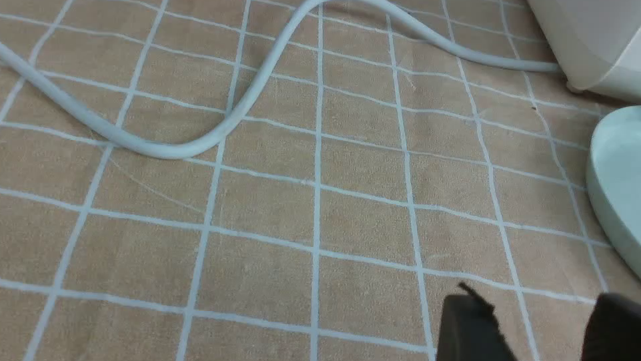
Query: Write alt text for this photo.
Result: A pale cord curves across a brown surface with a grid of light lines.
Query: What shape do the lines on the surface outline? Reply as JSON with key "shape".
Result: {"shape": "square"}
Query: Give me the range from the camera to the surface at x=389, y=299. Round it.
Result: roughly 24 cm
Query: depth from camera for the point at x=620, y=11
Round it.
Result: roughly 37 cm
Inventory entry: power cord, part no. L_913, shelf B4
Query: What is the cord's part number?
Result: The cord's part number is L_913.
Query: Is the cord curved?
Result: Yes, it is curved.
